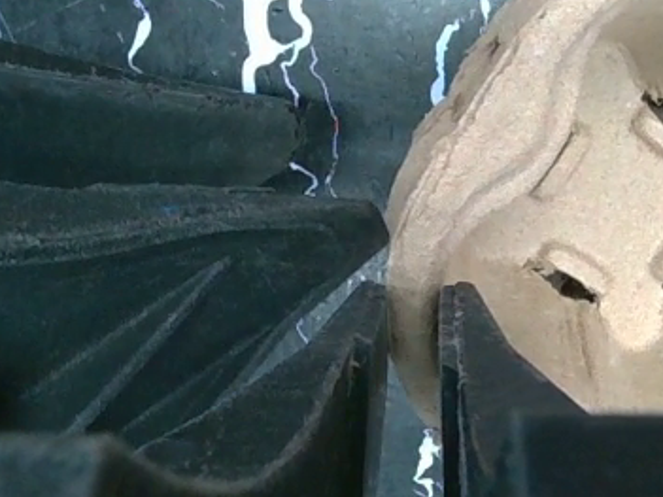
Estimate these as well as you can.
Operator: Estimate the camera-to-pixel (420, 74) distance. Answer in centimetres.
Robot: 23.1 centimetres
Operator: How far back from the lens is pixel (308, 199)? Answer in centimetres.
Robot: 15.4 centimetres
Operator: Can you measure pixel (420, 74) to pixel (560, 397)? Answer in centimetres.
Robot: 15.8 centimetres
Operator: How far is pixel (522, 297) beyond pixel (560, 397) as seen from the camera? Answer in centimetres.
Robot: 10.9 centimetres
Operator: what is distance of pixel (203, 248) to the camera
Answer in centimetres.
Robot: 14.1 centimetres
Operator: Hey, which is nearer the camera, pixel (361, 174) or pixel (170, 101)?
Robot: pixel (170, 101)
